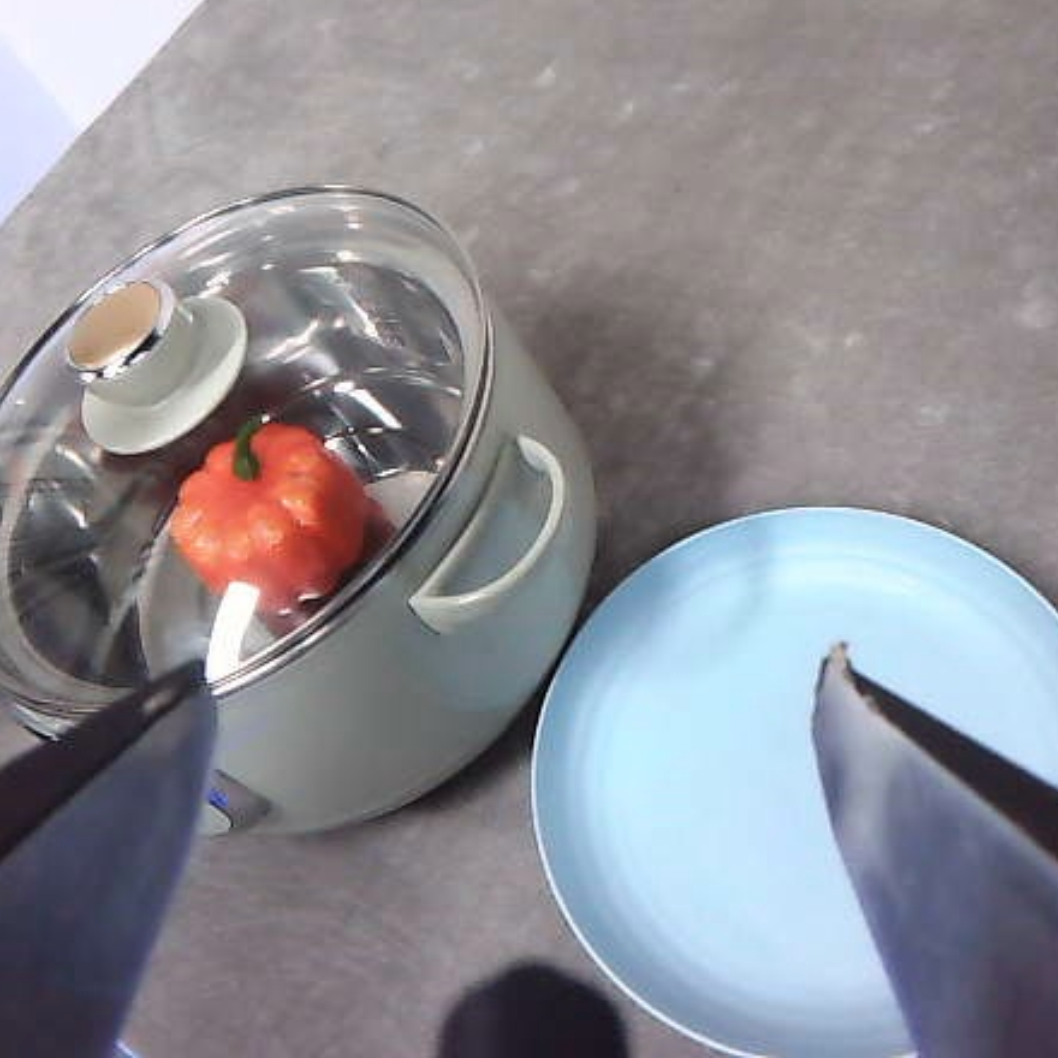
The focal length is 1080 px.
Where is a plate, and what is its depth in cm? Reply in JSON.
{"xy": [787, 845], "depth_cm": 38.5}
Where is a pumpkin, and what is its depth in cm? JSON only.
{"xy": [275, 513], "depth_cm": 43.0}
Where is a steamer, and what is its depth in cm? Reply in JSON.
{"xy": [453, 628], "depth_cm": 37.0}
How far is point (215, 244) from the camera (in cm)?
48.1
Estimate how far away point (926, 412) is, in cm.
46.1
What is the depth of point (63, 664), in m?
0.415
